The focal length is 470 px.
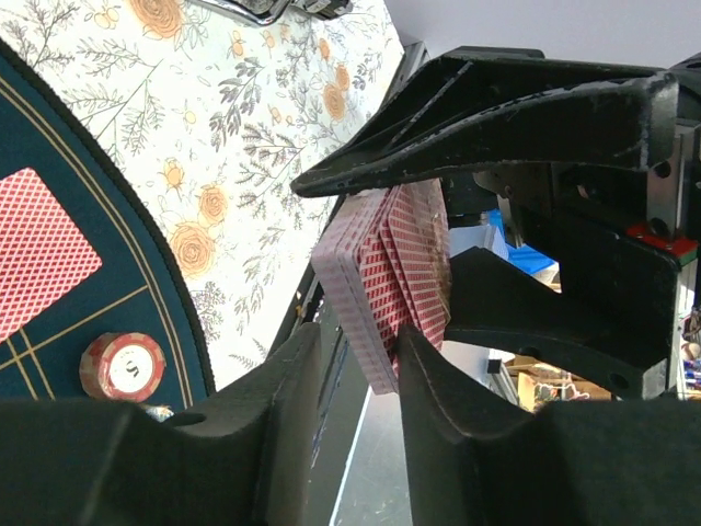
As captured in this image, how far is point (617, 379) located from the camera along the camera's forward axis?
0.162 m

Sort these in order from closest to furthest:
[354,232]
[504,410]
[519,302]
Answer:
[504,410] → [354,232] → [519,302]

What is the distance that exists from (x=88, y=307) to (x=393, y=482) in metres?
0.418

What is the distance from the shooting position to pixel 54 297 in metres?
0.253

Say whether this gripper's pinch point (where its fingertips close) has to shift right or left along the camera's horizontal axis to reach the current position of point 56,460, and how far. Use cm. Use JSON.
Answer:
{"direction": "left", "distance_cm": 2.3}

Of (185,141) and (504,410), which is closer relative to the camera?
(504,410)

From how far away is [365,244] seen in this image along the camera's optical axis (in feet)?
0.455

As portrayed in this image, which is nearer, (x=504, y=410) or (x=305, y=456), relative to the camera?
(x=504, y=410)

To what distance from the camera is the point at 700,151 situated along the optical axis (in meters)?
0.127

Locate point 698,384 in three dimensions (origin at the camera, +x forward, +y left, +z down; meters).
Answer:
(3.347, -2.571, 0.895)

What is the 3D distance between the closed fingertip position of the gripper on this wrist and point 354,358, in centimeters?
36.0

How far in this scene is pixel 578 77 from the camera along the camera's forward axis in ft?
0.419

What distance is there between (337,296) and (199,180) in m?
0.244

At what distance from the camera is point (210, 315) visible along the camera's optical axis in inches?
13.71

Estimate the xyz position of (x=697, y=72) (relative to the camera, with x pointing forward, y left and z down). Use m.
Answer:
(0.168, -0.128, -0.070)

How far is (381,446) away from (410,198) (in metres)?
0.429

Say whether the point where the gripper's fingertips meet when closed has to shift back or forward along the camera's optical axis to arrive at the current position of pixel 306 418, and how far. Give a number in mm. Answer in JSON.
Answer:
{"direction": "back", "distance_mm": 48}

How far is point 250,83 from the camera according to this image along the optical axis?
40.5cm

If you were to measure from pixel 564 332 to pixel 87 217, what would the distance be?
0.839 ft

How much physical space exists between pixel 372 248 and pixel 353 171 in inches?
1.43

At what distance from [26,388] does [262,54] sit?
1.048 ft

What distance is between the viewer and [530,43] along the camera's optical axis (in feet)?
2.289

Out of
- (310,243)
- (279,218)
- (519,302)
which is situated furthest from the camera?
(310,243)

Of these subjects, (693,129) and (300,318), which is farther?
(300,318)

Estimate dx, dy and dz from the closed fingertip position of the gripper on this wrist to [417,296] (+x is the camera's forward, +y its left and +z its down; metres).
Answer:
(0.017, -0.021, -0.009)

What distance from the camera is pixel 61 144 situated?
26.3 centimetres

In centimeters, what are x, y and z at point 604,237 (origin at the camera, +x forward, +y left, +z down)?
(15.6, -8.6, -0.9)
